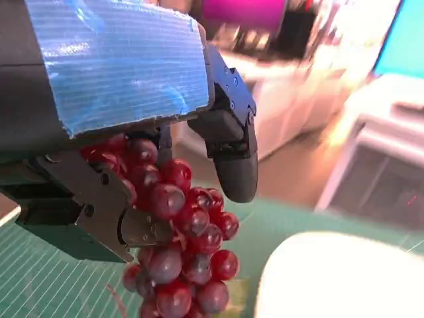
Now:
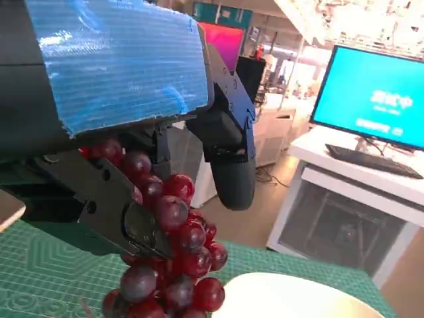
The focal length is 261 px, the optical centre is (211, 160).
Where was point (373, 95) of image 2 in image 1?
out of view
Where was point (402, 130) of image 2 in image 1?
out of view
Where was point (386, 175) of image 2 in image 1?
out of view
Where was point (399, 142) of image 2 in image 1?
out of view
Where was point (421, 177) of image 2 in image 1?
out of view
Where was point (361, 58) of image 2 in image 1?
out of view
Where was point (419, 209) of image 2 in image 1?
out of view
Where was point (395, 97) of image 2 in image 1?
out of view
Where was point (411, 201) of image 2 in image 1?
out of view
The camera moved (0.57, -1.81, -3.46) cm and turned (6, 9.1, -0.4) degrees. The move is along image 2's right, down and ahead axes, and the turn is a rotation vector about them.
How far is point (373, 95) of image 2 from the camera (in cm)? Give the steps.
Match in image 1: out of view, so can't triangulate
Estimated depth: about 111.7 cm
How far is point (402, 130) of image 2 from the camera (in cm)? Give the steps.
Match in image 1: out of view, so can't triangulate
Estimated depth: about 112.0 cm
